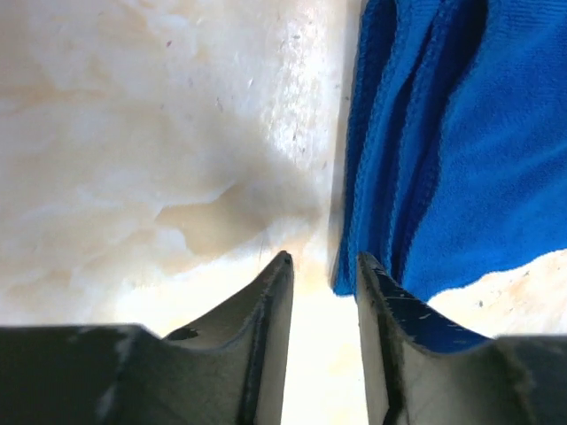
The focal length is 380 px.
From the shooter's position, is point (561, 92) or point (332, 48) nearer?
point (332, 48)

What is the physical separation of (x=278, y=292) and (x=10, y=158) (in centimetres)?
8.1

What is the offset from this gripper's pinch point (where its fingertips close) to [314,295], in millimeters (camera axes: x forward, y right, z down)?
(36, -1, 21)

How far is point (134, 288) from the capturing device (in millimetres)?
147

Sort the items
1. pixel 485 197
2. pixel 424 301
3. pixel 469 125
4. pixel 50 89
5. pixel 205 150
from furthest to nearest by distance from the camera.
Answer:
pixel 424 301 > pixel 485 197 > pixel 469 125 > pixel 205 150 > pixel 50 89

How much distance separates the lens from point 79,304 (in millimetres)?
142

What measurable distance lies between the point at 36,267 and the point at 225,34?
3.70 inches

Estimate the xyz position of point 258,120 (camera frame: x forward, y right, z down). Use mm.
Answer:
(128, -8, -30)

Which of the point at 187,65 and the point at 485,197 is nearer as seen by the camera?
the point at 187,65

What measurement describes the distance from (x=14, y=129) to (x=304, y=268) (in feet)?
0.370

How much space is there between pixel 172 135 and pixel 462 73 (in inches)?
4.23

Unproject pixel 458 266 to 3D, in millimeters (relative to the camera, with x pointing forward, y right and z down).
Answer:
(204, 98, 30)

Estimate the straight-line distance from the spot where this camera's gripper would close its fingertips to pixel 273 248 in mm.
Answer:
23

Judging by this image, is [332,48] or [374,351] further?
[332,48]

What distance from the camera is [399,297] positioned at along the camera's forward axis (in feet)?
0.316

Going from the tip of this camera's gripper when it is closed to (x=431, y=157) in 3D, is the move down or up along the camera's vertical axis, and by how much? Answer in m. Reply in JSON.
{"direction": "up", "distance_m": 0.042}

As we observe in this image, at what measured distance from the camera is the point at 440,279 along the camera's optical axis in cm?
20.4

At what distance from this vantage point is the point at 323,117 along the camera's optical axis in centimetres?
13.6

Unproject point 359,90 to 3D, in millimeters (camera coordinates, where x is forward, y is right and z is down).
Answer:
(132, 27, -43)

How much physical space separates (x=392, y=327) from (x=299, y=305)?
0.110 m

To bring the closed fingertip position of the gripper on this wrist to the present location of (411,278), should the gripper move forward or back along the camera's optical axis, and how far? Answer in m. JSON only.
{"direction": "forward", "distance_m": 0.044}

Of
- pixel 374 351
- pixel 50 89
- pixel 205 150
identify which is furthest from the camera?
pixel 205 150

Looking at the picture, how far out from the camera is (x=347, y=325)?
8.13 inches

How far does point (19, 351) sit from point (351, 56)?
0.399 ft

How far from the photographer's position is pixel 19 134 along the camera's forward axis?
10.9 centimetres

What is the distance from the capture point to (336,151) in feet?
0.477

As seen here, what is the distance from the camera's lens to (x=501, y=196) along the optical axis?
187 millimetres
